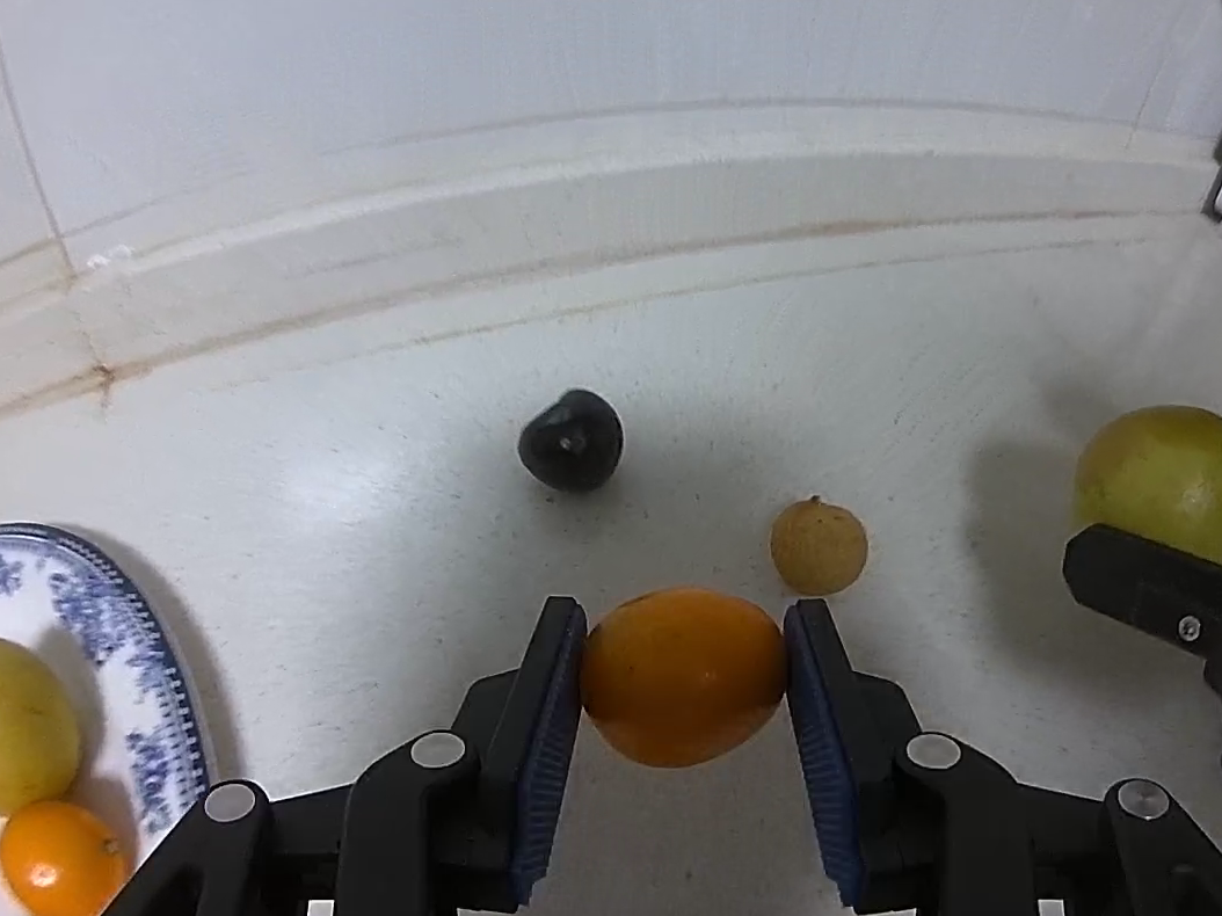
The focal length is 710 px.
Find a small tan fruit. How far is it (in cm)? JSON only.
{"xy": [817, 542], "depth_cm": 18.0}
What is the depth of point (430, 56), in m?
0.215
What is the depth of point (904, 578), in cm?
20.0
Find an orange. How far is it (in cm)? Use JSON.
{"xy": [689, 667], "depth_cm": 10.3}
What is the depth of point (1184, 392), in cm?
27.8
